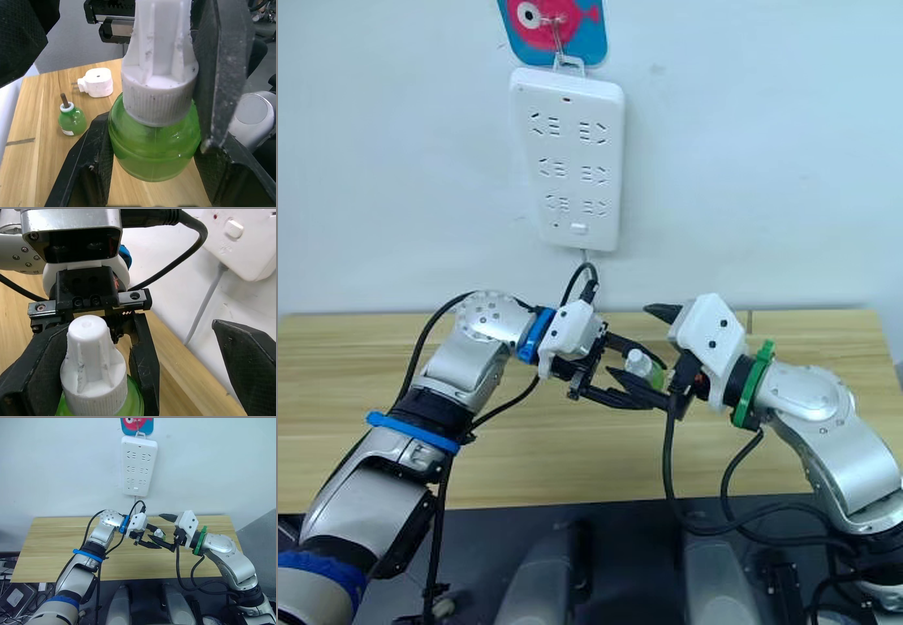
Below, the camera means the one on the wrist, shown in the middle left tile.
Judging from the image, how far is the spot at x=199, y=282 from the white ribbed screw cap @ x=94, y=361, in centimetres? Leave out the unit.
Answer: 25.8
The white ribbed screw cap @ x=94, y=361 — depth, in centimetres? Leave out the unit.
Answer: 7.0
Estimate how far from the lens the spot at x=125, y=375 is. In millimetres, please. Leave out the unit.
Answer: 82
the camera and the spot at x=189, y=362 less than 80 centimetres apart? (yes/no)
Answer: yes
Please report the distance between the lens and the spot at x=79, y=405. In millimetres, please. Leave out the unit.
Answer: 73
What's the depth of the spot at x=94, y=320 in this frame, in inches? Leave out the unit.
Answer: 2.8
